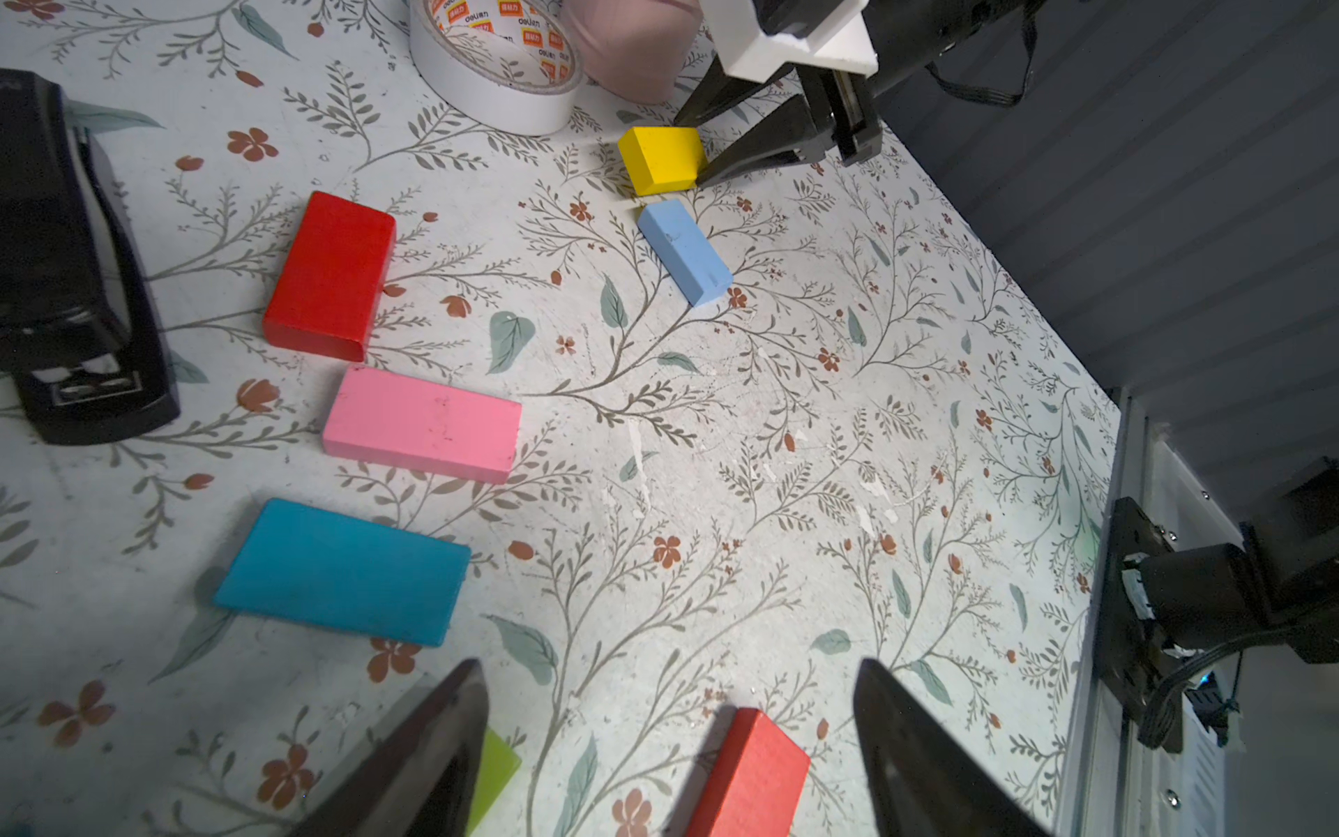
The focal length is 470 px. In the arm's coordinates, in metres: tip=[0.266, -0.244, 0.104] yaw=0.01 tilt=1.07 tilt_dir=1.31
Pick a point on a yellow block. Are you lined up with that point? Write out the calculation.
Yellow block: at (662, 152)
Where the gripper would land if lowered straight down: (556, 697)
Gap right in the image ~ 0.022 m
Gap up in the image ~ 0.256 m
Image right, in the arm's axes = (cos(yaw), sin(yaw)) = (cos(0.01), sin(0.01)) = (1.000, 0.010)
Image up, in the arm's axes = (-sin(yaw), cos(yaw)) = (-0.010, 1.000)
Move = gap right * image right + gap up * image up = 0.022 * (1.000, 0.010) + 0.256 * (-0.010, 1.000) = (0.019, 0.256) m
Target = tip + move = (0.266, -0.244) + (0.019, 0.256) = (0.285, 0.012) m
Length of the move = sqrt(0.019**2 + 0.256**2) = 0.257 m
Lined up (within 0.02 m)? 0.257 >= 0.02, so no
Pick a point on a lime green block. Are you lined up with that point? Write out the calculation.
Lime green block: at (499, 762)
Where the gripper would land if lowered straight down: (556, 697)
Gap right in the image ~ -0.018 m
Gap up in the image ~ -0.017 m
Image right, in the arm's axes = (cos(yaw), sin(yaw)) = (cos(0.01), sin(0.01)) = (1.000, 0.010)
Image up, in the arm's axes = (-sin(yaw), cos(yaw)) = (-0.010, 1.000)
Move = gap right * image right + gap up * image up = -0.018 * (1.000, 0.010) + (-0.017) * (-0.010, 1.000) = (-0.018, -0.017) m
Target = tip + move = (0.266, -0.244) + (-0.018, -0.017) = (0.248, -0.261) m
Length of the move = sqrt((-0.018)**2 + (-0.017)**2) = 0.025 m
Lined up (within 0.02 m)? 0.025 >= 0.02, so no
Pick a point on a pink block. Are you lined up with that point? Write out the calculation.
Pink block: at (402, 423)
Where the gripper would land if lowered straight down: (556, 697)
Gap right in the image ~ -0.068 m
Gap up in the image ~ 0.078 m
Image right, in the arm's axes = (cos(yaw), sin(yaw)) = (cos(0.01), sin(0.01)) = (1.000, 0.010)
Image up, in the arm's axes = (-sin(yaw), cos(yaw)) = (-0.010, 1.000)
Move = gap right * image right + gap up * image up = -0.068 * (1.000, 0.010) + 0.078 * (-0.010, 1.000) = (-0.069, 0.077) m
Target = tip + move = (0.266, -0.244) + (-0.069, 0.077) = (0.197, -0.167) m
Length of the move = sqrt((-0.069)**2 + 0.077**2) = 0.103 m
Lined up (within 0.02 m)? 0.103 >= 0.02, so no
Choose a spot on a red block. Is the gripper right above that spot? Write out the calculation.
Red block: at (328, 294)
Where the gripper would land if lowered straight down: (556, 697)
Gap right in the image ~ -0.103 m
Gap up in the image ~ 0.118 m
Image right, in the arm's axes = (cos(yaw), sin(yaw)) = (cos(0.01), sin(0.01)) = (1.000, 0.010)
Image up, in the arm's axes = (-sin(yaw), cos(yaw)) = (-0.010, 1.000)
Move = gap right * image right + gap up * image up = -0.103 * (1.000, 0.010) + 0.118 * (-0.010, 1.000) = (-0.104, 0.117) m
Target = tip + move = (0.266, -0.244) + (-0.104, 0.117) = (0.162, -0.127) m
Length of the move = sqrt((-0.104)**2 + 0.117**2) = 0.157 m
Lined up (within 0.02 m)? 0.157 >= 0.02, so no
